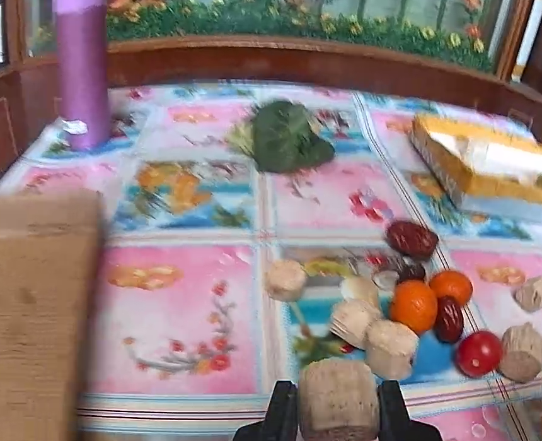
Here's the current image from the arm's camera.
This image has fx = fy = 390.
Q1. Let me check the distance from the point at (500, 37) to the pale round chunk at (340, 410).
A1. 1606 mm

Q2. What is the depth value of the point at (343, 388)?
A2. 100 mm

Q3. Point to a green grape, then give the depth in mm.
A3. I'd need a view that shows the green grape, and this one doesn't.

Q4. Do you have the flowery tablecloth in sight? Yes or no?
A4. Yes

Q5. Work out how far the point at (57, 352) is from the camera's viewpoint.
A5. 204 mm

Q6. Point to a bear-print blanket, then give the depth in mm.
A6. I can't answer that: there isn't a bear-print blanket in the photo.

